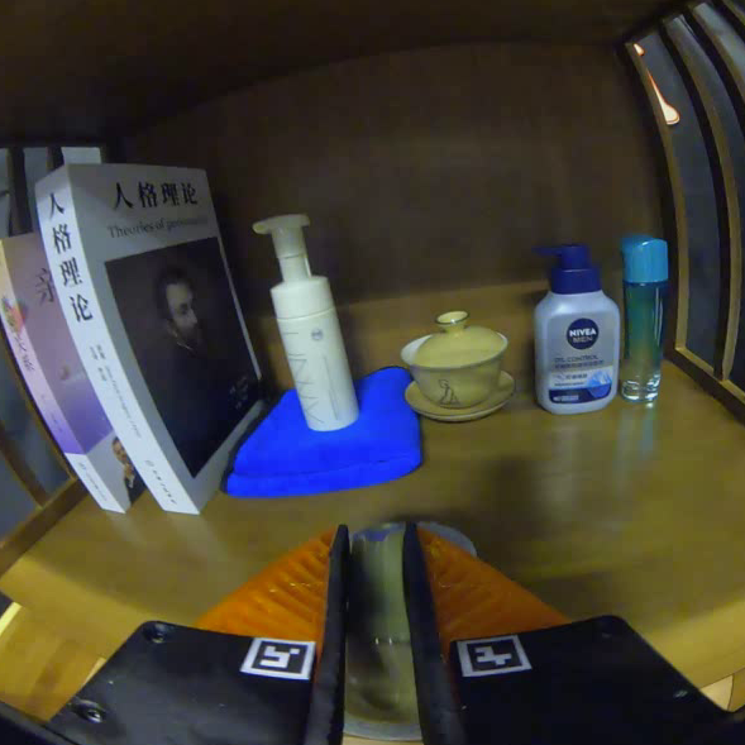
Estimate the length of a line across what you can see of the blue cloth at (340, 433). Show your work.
Real size ≈ 12.7 cm
Opposite edges: (236, 453), (416, 419)
Size in the image = sqrt((416 - 236)^2 + (453 - 419)^2) = 183 px
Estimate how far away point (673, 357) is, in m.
0.314
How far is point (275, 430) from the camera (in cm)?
29.4
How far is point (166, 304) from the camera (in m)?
0.246
